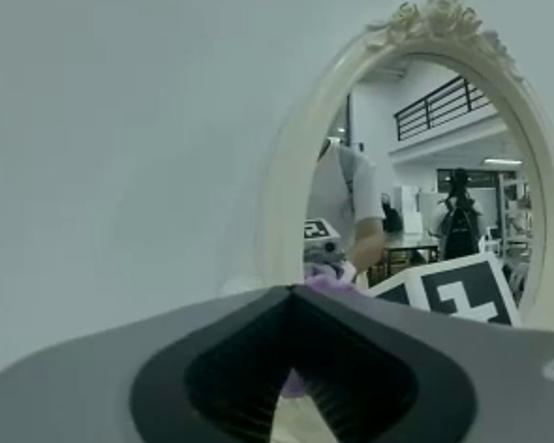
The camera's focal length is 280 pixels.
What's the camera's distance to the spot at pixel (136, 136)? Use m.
Looks like 0.288m.
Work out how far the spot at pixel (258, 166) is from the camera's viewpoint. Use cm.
The depth is 31.4cm.
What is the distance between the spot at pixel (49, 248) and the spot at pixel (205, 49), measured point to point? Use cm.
approx 29.8cm
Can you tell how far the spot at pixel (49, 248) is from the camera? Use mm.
That's 282mm.
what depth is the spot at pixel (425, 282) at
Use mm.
Maybe 154mm.
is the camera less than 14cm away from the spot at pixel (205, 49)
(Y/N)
N
